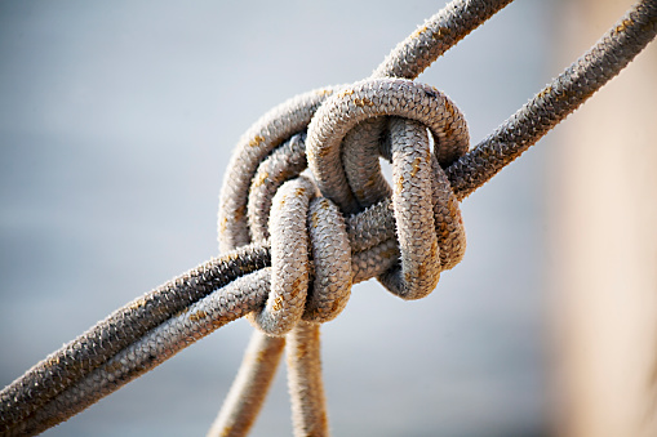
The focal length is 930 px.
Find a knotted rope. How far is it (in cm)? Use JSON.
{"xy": [349, 192], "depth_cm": 28.3}
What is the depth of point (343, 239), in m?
0.270
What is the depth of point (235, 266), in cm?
27.9
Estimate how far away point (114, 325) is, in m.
0.282
